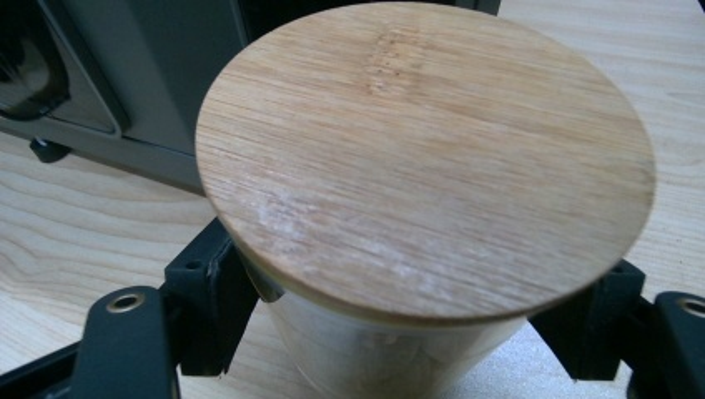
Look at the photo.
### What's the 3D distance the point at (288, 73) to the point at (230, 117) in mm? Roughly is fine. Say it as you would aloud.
fifteen millimetres

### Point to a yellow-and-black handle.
not in the image

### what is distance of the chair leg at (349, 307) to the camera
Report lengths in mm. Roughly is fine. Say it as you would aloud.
not in this picture

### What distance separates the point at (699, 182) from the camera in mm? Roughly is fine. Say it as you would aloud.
one hundred eighty-two millimetres

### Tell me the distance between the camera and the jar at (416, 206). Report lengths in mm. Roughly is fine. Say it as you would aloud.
fifty-three millimetres

